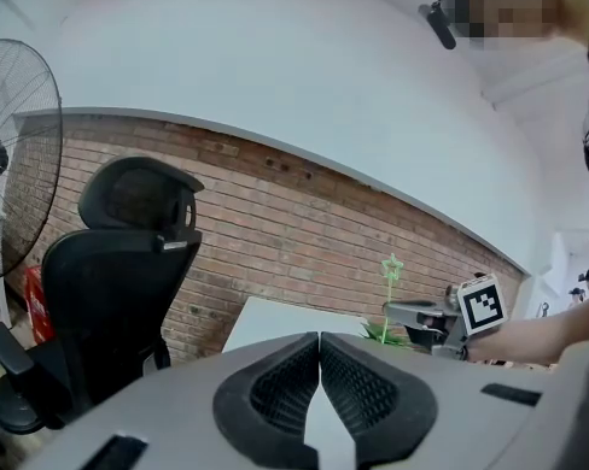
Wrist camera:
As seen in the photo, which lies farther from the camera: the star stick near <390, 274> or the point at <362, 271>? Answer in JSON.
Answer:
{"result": "point at <362, 271>"}
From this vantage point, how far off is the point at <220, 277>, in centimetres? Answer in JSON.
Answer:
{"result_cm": 80.9}
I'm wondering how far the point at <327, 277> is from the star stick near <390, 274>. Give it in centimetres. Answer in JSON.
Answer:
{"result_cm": 61.2}
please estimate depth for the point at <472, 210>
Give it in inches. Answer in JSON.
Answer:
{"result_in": 34.3}
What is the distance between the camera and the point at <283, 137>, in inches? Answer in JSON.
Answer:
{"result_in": 27.4}
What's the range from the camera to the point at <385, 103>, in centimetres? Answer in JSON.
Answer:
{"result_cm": 75.2}
